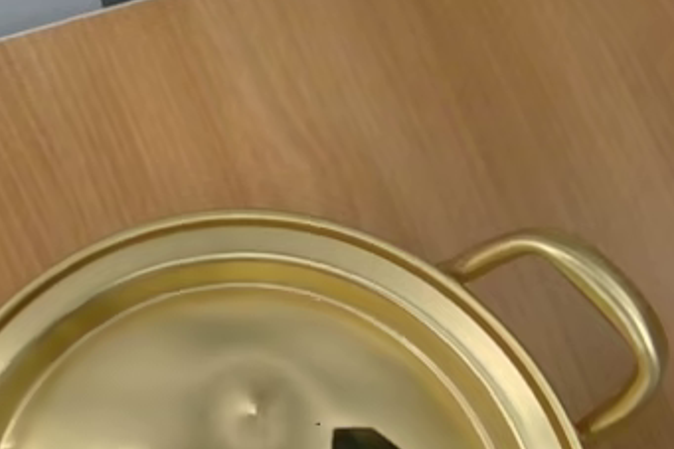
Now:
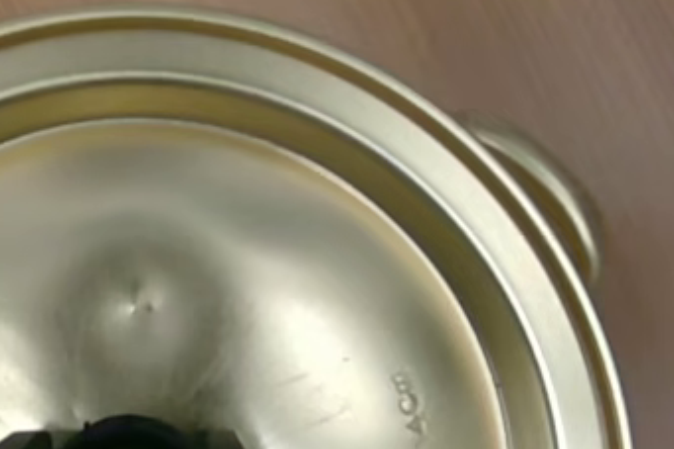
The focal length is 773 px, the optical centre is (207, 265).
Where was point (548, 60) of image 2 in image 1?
[594, 192]
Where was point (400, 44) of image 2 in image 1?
[459, 166]
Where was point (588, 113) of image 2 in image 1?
[629, 243]
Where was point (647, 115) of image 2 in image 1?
out of view
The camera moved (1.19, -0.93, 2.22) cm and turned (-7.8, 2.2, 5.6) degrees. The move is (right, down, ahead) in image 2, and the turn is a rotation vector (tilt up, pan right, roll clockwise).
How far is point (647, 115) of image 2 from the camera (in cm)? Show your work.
Match in image 1: out of view, so can't triangulate
Depth ~ 25.1 cm
